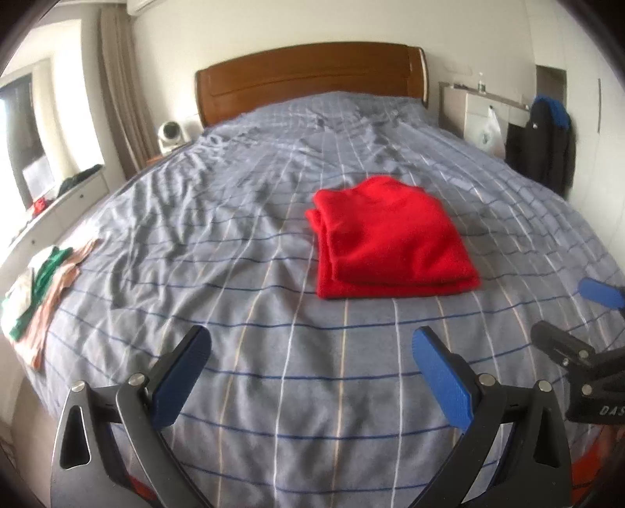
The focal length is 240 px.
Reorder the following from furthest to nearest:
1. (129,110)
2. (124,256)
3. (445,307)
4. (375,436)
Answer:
(129,110), (124,256), (445,307), (375,436)

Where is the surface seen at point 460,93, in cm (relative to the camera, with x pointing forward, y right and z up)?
(112.7, 104.1, 114.7)

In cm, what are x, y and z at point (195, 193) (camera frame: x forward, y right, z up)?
(50.9, -27.1, 15.4)

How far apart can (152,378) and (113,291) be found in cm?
32.2

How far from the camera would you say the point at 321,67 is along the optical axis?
1.30 metres

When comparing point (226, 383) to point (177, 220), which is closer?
point (226, 383)

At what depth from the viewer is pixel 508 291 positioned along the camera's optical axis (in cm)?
21.3

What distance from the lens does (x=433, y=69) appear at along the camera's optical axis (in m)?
1.27

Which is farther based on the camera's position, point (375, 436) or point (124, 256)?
point (124, 256)

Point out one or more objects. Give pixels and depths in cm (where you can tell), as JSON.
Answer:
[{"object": "wooden headboard", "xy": [309, 78], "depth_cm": 135.4}, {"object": "bed", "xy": [242, 242], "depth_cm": 33.4}, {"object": "curtain", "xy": [117, 90]}, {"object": "folded red garment", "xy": [391, 238], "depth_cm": 24.8}]

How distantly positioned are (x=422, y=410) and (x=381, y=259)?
0.15 metres

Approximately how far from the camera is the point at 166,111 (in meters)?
1.60

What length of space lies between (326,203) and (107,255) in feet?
1.43

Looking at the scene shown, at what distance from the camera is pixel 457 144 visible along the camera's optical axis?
0.66 meters

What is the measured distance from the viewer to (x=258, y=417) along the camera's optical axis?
0.16 m

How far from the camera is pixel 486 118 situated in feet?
3.62

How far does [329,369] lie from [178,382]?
139 mm

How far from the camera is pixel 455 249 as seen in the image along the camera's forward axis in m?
0.23
